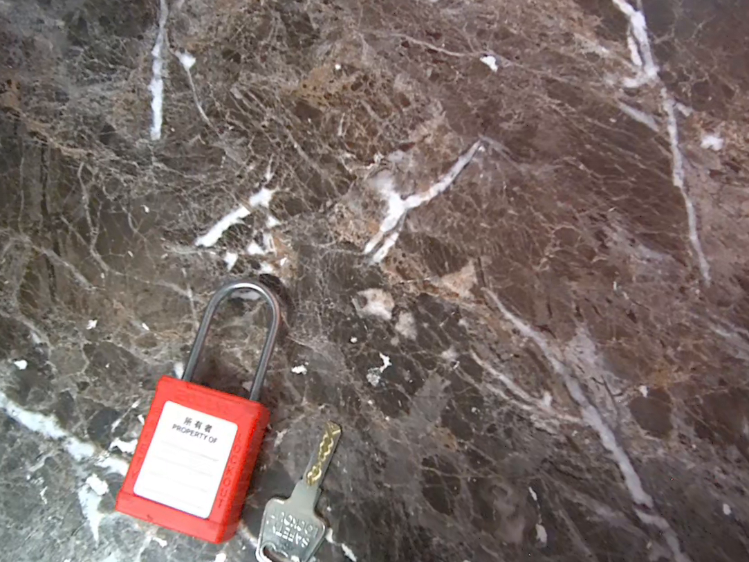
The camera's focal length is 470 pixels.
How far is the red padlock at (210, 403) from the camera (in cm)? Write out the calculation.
Physical size ≈ 4.1 cm
Opposite edges: (158, 385), (267, 424)
Size in pixels = √((267 − 158)² + (424 − 385)²) = 116 px
Distance from the camera = focal length × physical size ÷ size in pixels = 470 × 4.1 ÷ 116 = 16.6 cm
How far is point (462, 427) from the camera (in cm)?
17.8
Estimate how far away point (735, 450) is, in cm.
17.2
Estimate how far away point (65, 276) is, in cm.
19.8
